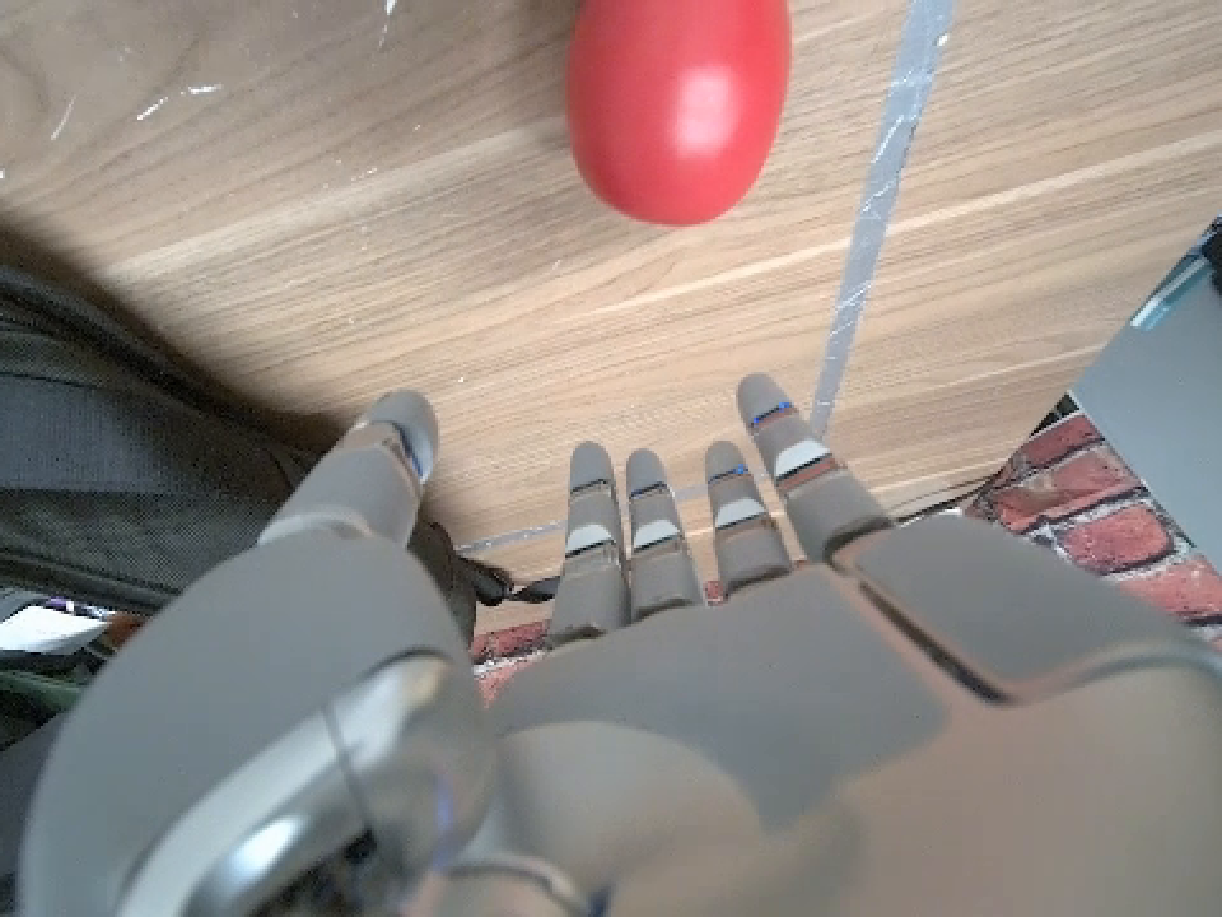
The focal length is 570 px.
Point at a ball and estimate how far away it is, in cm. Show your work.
Pixel: (673, 105)
Opposite edges: (566, 113), (780, 113)
Span in pixels = 780 - 566 = 214 px
Physical span ~ 6.6 cm
Distance from the camera = focal length * physical span / span in pixels = 570 * 6.6 / 214 = 17.6 cm
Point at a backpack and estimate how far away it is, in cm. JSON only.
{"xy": [14, 459], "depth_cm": 21.2}
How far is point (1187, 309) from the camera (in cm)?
148.9
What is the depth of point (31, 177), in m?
0.22
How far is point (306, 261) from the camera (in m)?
0.27
